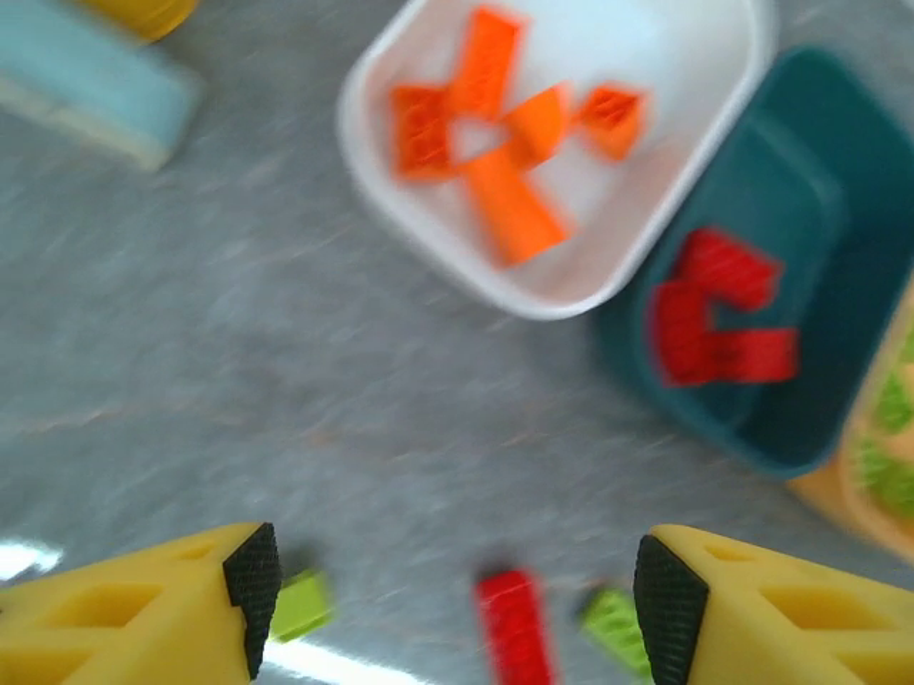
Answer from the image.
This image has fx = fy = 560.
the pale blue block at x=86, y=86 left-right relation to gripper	left
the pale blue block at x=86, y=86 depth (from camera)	22.6 cm
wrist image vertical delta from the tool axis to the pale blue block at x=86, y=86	up by 6.8 cm
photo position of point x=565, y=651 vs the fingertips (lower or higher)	lower
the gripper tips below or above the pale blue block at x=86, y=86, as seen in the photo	below
